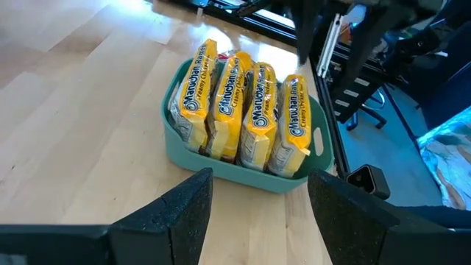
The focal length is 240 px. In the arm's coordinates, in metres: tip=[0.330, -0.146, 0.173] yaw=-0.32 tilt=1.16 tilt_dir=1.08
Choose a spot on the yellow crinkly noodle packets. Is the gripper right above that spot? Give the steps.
Yellow crinkly noodle packets: pixel (259, 107)
Spot straight below the gripper: below the image
Gap right in the image ≈ 0.037 m
Gap up in the image ≈ 0.134 m
Image right, in the arm's axes = (cos(yaw), sin(yaw)) = (cos(-0.32), sin(-0.32)) = (0.949, -0.315)
Image up, in the arm's axes = (-sin(yaw), cos(yaw)) = (0.315, 0.949)
Move = gap right × image right + gap up × image up = 0.037 × (0.949, -0.315) + 0.134 × (0.315, 0.949) = (0.077, 0.116) m
Target = tip + move = (0.330, -0.146) + (0.077, 0.116) = (0.407, -0.030) m
Distance to move = √(0.077² + 0.116²) = 0.139 m
Lined up (within 0.02 m)? 0.139 ≥ 0.02, so no
